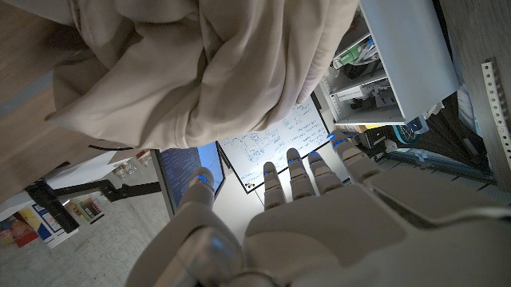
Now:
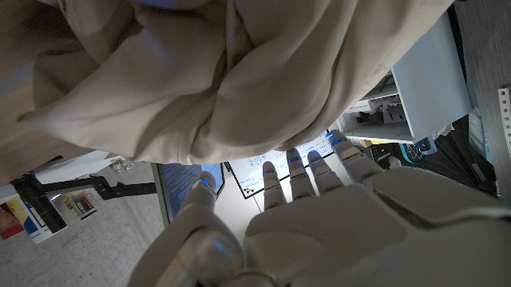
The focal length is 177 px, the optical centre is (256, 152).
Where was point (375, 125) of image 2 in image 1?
[369, 110]
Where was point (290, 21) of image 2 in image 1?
[241, 25]
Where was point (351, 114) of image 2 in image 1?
[345, 101]
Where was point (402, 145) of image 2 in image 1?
[395, 127]
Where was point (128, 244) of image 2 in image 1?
[137, 245]
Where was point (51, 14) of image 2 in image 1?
[63, 33]
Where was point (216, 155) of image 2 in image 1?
[206, 134]
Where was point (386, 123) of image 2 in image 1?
[378, 108]
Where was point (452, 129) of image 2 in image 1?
[442, 107]
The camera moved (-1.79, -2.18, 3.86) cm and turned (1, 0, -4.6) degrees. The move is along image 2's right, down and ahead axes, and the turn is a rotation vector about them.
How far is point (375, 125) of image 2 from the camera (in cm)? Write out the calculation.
In image 1: (369, 110)
Lens distortion: small
Corrected for the turn = (369, 110) rotated by (-1, 0, 4.6) degrees = (371, 122)
Disparity in x = 371 - 375 = -4 px, too small to triangulate
Depth by eye ~ 180.1 cm
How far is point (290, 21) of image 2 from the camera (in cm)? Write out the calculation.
In image 1: (241, 25)
Lens distortion: small, but non-square pixels can throw off triangulation
Depth by eye ~ 7.6 cm
